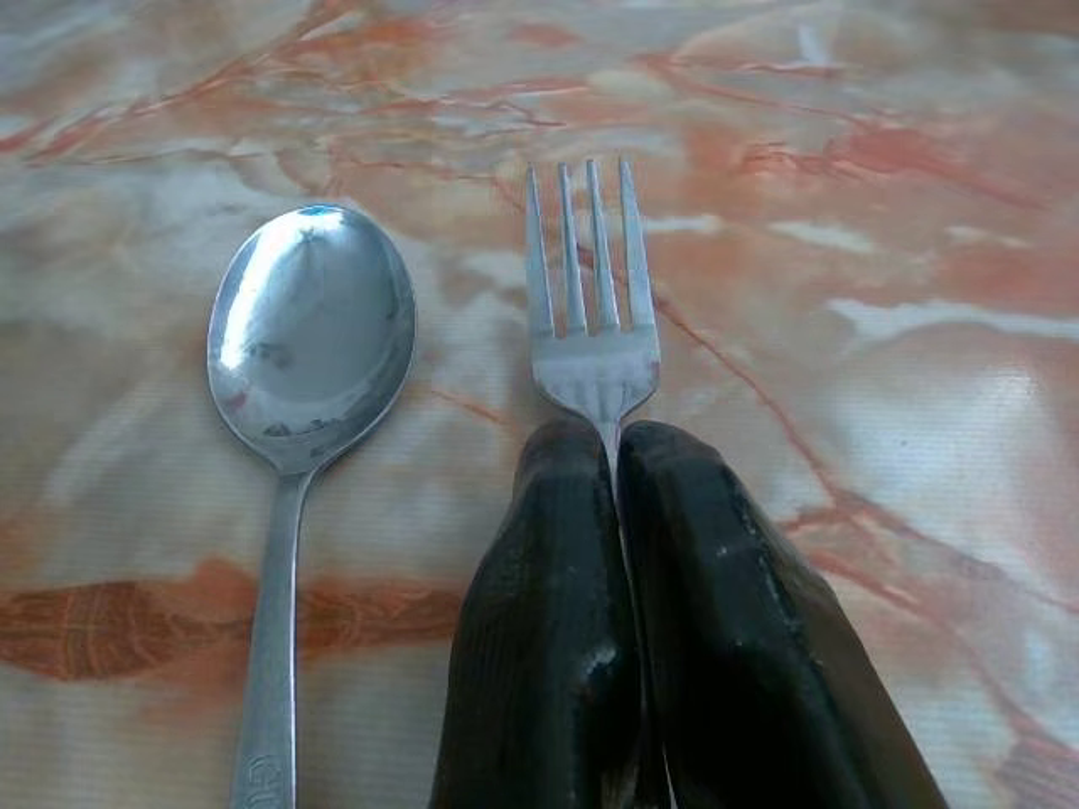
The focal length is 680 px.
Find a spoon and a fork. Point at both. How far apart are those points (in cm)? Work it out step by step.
Spoon: at (312, 319), depth ≈ 12.5 cm
Fork: at (597, 371), depth ≈ 13.1 cm
Gap across the image ≈ 5.4 cm
Depth gap = 13.1 - 12.5 = 0.6 cm
Total distance = sqrt(gap across the image^2 + depth gap^2) = sqrt(5.4^2 + 0.6^2) = 5.4 cm
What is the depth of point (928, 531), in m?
0.105
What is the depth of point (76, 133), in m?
0.216
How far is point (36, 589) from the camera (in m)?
0.111
